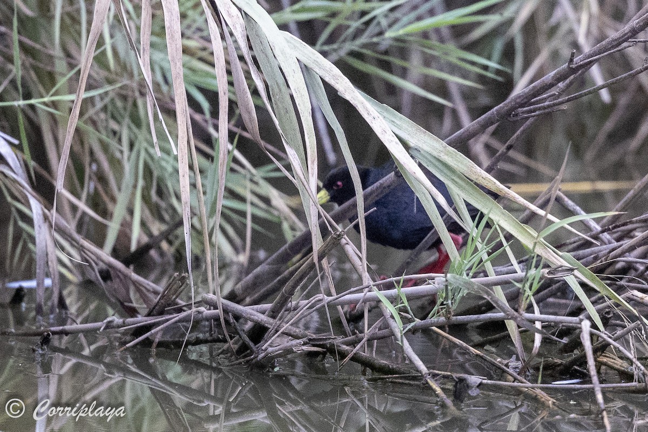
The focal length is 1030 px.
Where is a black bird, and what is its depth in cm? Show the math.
Location: (394, 210)
Edge pixels: (326, 177), (460, 245)
Span in the image = √((460 − 326)² + (245 − 177)²) = 150 px
Actual span ≈ 10.5 cm
Distance = focal length × actual span / span in the image = 1030 × 10.5 / 150 = 72.1 cm
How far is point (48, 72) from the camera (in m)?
0.753
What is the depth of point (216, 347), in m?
0.567
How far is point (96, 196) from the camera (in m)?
0.788
